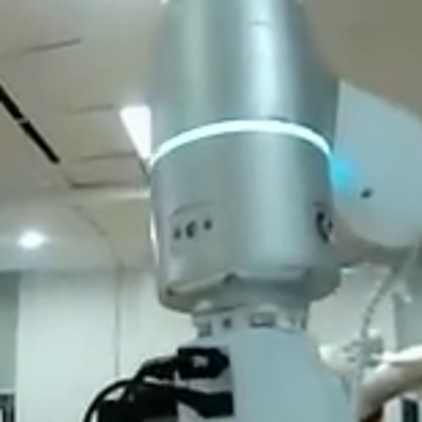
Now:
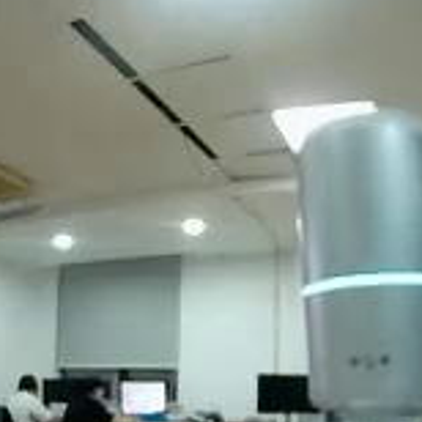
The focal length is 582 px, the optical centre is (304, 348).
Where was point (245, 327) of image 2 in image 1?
[84, 350]
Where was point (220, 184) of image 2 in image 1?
[61, 192]
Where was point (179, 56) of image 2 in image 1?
[27, 37]
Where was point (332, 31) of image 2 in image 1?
hidden
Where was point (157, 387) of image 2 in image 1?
out of view
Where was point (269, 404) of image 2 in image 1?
out of view
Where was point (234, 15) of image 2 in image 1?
out of view
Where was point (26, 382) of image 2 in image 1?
out of view
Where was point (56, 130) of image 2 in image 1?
out of view
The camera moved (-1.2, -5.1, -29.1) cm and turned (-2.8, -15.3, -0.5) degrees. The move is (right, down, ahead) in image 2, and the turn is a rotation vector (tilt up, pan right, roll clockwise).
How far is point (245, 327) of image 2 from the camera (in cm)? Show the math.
Same point in image 1: (84, 350)
Lens distortion: too large to triangulate
Depth ≈ 524.5 cm
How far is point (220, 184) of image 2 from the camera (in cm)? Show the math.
Same point in image 1: (61, 192)
Lens distortion: too large to triangulate
Depth ≈ 424.1 cm
